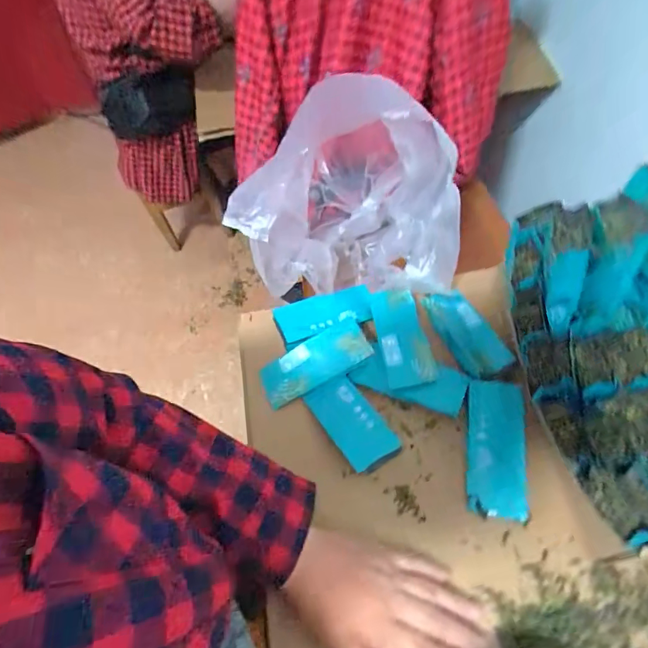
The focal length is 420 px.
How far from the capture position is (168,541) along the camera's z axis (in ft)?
0.807

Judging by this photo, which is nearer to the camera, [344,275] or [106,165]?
[344,275]

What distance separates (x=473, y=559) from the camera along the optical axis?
1.286 ft

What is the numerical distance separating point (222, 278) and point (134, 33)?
0.676m

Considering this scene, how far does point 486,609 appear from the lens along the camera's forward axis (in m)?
0.371

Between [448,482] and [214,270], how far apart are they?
1.152 m

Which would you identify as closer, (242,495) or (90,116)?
(242,495)

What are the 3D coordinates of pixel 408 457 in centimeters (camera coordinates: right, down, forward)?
(8.9, 14.2, 44.8)

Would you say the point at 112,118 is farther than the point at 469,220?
Yes

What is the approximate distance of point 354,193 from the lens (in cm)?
81.7

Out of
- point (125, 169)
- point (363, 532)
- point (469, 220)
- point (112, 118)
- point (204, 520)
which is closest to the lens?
point (204, 520)

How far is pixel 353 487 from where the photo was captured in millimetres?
442

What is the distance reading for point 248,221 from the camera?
567mm

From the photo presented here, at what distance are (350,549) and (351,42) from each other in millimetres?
797

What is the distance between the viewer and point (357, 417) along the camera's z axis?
0.457 metres

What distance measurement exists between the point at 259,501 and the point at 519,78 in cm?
109.2

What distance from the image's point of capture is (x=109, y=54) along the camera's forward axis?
3.229 feet

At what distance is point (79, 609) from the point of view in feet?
0.584

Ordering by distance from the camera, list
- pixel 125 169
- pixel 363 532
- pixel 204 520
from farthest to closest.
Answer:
pixel 125 169
pixel 363 532
pixel 204 520

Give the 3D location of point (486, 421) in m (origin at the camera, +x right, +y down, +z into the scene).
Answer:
(0.174, 0.104, 0.451)

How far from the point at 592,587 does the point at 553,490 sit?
8.2 cm

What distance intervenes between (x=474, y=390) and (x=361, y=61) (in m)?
0.665

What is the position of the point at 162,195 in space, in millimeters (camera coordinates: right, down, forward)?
(-509, -406, 1329)
